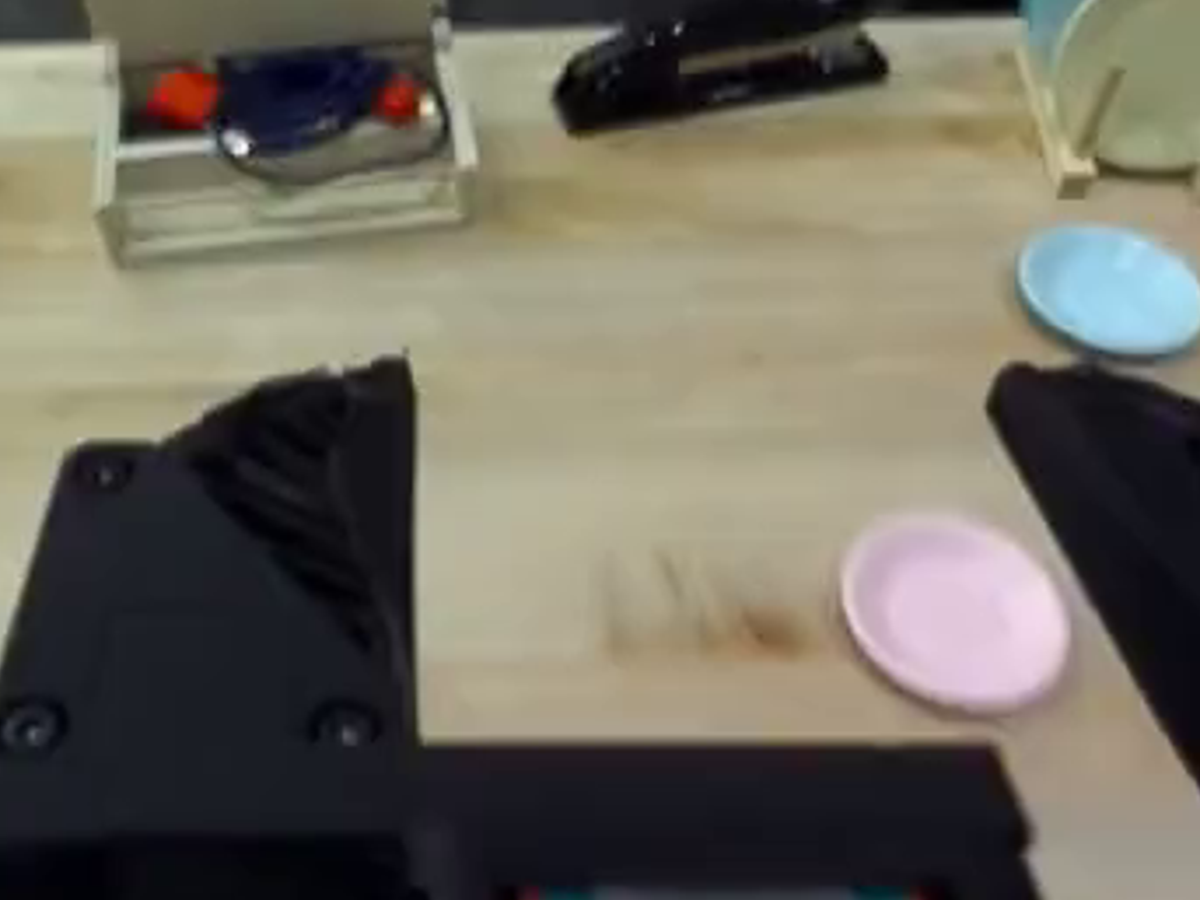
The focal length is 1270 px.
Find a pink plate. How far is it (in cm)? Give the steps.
Position in the image: (956, 611)
Edge pixels: (841, 614), (1072, 614)
Span in the image = 1072 - 841 = 231 px
Real span ≈ 8.4 cm
Depth = focal length * real span / span in the image = 1270 * 8.4 / 231 = 46.2 cm
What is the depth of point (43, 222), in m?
0.649
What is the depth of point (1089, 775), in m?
0.436
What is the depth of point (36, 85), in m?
0.728
